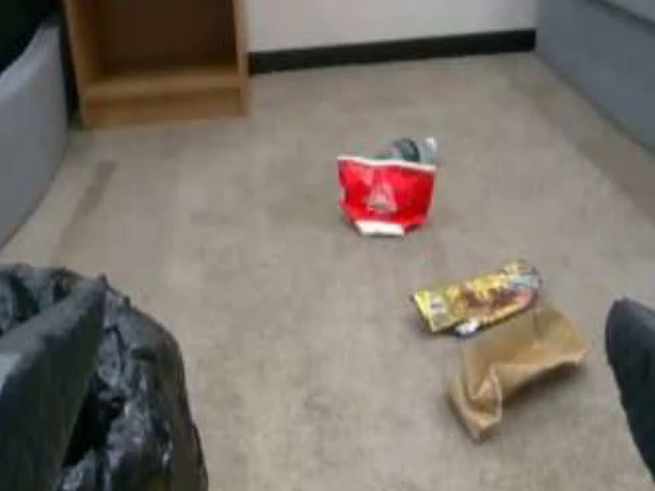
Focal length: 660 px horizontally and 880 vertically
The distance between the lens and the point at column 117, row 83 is 5 feet.
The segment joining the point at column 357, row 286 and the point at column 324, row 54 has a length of 3 feet.
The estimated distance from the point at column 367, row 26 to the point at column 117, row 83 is 2 feet.
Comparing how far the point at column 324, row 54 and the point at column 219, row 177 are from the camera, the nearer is the point at column 219, row 177.
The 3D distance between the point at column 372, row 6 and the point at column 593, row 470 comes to 5 feet.
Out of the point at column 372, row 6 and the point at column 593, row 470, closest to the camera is the point at column 593, row 470.
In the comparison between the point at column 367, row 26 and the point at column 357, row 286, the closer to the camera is the point at column 357, row 286.
